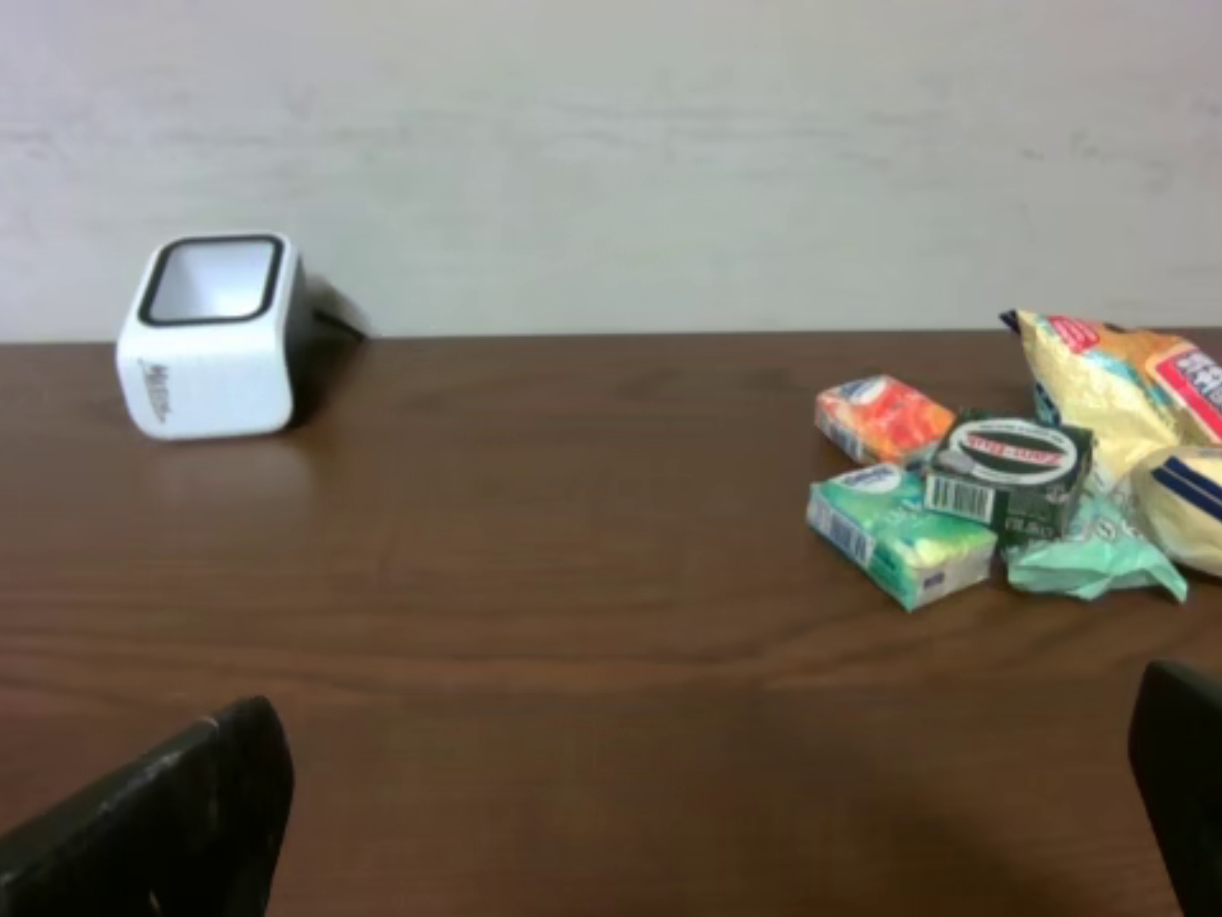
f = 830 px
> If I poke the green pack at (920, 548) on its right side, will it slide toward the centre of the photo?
yes
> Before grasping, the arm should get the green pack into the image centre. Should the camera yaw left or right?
right
